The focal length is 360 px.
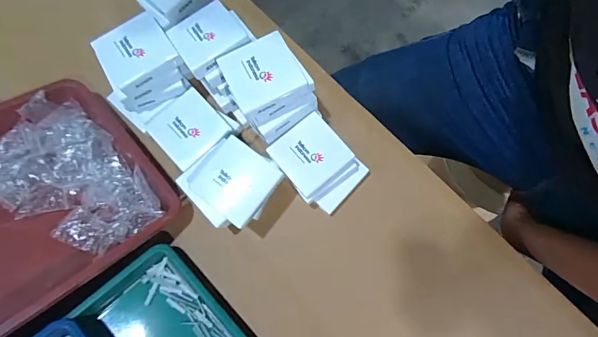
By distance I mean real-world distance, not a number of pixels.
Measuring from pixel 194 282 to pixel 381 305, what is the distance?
10.89 inches

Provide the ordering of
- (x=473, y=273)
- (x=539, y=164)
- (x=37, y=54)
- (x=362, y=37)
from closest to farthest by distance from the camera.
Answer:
(x=539, y=164) < (x=473, y=273) < (x=37, y=54) < (x=362, y=37)

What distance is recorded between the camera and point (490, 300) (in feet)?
1.736

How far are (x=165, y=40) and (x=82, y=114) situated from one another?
178 millimetres

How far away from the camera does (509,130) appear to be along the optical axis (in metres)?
0.450

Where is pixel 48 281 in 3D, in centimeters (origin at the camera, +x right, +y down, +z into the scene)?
(-30.3, 13.6, 45.6)

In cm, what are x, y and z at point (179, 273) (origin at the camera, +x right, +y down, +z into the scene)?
(-16.1, 14.2, 49.8)

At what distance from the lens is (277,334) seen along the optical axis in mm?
530

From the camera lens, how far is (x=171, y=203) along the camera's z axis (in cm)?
49.6

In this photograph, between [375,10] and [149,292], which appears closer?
[149,292]

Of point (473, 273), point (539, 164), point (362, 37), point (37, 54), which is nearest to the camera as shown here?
point (539, 164)

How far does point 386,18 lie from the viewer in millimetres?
1444

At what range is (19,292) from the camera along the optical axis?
1.452ft

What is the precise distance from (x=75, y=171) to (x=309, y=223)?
1.177 ft

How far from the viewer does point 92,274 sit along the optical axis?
437mm

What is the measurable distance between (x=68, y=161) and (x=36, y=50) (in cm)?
40.5

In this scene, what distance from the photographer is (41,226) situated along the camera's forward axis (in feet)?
1.570

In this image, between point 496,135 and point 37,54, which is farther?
point 37,54

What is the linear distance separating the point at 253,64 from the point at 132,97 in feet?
0.576

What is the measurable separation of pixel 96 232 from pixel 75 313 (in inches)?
3.92

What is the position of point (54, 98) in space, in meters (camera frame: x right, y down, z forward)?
(-0.341, -0.097, 0.518)

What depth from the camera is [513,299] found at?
1.716 ft

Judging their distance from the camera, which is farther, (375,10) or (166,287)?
(375,10)
